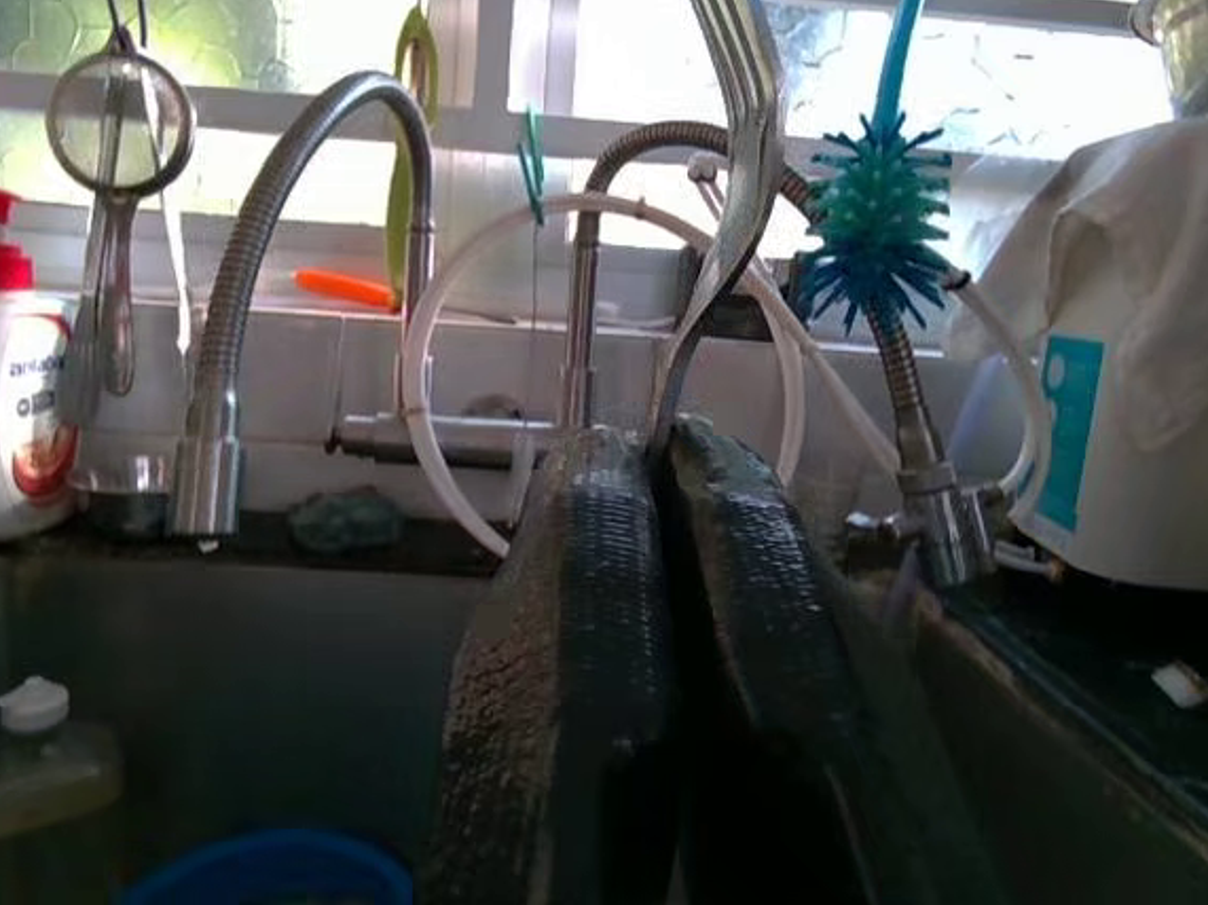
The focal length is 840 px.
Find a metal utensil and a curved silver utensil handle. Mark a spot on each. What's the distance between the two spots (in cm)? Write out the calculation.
Metal utensil: at (119, 115), depth ≈ 48.4 cm
Curved silver utensil handle: at (115, 307), depth ≈ 49.7 cm
Gap across the image ≈ 11.1 cm
Depth gap = 49.7 − 48.4 = 1.3 cm
Total distance = √(gap across the image² + depth gap²) = √(11.1² + 1.3²) = 11.2 cm
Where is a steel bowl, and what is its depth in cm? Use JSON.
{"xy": [1196, 15], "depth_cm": 44.2}
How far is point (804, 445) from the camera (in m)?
0.54
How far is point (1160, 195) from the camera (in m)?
0.41
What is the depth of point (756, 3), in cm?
8.3
